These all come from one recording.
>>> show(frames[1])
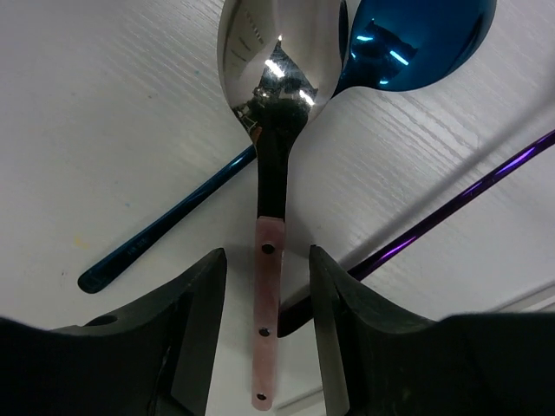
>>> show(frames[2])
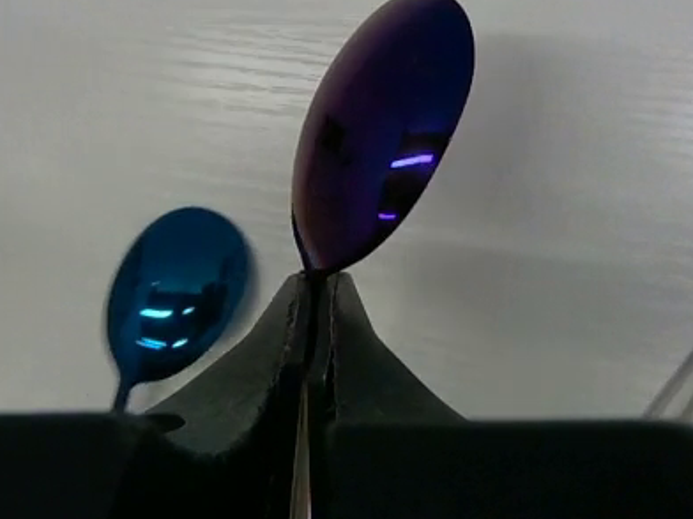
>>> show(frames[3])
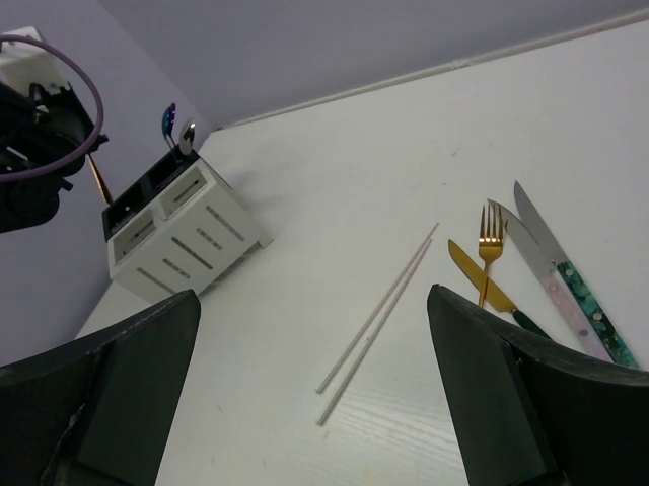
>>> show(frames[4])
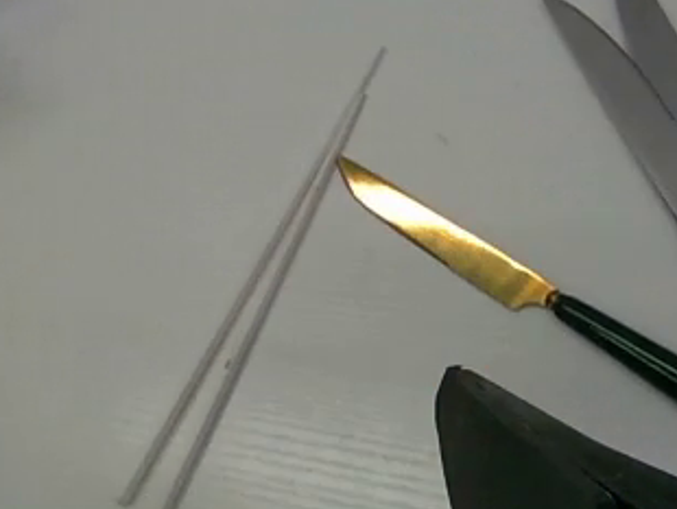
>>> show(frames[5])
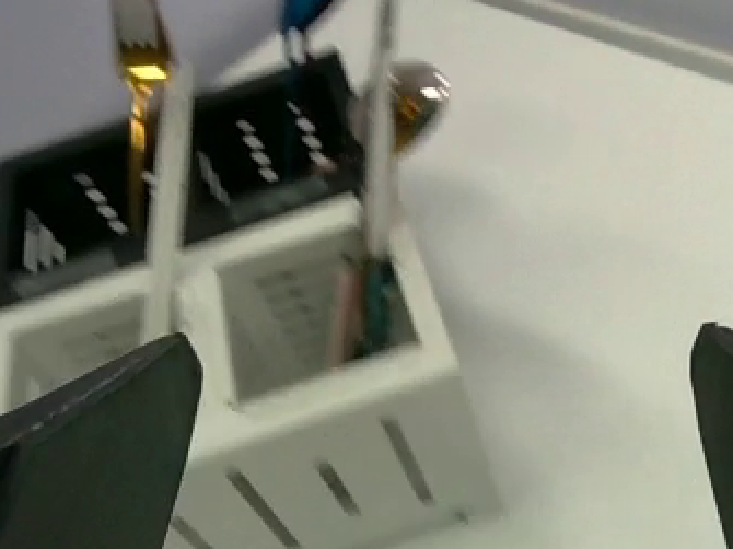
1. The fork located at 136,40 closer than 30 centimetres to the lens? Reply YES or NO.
NO
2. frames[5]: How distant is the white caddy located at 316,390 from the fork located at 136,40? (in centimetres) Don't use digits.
Twenty-one centimetres
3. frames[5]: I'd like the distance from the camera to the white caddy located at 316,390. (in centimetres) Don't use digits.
Thirty-three centimetres
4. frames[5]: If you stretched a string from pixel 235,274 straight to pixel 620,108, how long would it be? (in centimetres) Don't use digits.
Thirty-two centimetres
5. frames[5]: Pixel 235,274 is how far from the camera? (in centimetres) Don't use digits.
Thirty-nine centimetres
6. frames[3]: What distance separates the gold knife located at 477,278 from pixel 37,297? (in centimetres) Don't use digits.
Seventy-four centimetres
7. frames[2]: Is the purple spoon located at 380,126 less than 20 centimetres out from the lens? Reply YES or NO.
YES
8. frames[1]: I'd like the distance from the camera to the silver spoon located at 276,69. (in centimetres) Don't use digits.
Eleven centimetres
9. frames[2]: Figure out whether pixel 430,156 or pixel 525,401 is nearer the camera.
Pixel 430,156
